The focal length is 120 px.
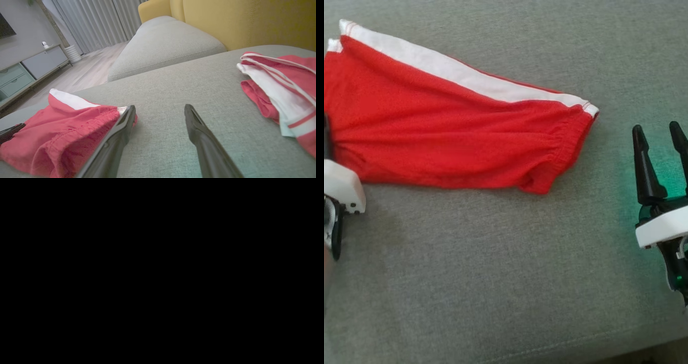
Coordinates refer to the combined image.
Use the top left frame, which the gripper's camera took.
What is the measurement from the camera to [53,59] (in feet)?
7.174

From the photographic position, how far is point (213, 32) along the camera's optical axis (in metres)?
0.627

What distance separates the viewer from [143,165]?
135 millimetres

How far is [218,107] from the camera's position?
0.171 metres

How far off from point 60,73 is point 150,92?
9.733ft

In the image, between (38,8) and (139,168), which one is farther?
(38,8)

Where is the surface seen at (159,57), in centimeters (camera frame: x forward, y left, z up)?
(50.9, -0.7, 17.1)

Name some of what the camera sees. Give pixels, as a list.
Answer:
- shorts (61, 133)

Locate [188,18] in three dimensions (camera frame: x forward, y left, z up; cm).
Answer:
(110.5, -28.2, 74.3)

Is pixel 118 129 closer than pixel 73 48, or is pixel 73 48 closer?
pixel 118 129

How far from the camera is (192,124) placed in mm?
84

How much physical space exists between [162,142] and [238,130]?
0.089 meters

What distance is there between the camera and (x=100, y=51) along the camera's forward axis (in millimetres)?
3053

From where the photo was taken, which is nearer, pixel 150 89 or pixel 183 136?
pixel 183 136

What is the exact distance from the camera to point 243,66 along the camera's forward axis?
0.189m

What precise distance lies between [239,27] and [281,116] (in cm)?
44.1

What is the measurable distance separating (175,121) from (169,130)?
0.016 meters

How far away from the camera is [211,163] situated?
0.060 metres
